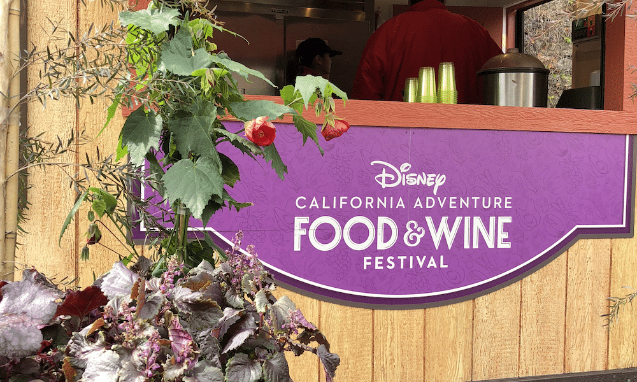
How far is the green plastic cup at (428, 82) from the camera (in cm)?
226.7
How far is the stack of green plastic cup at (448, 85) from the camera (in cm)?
229.1
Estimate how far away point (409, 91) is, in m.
2.39
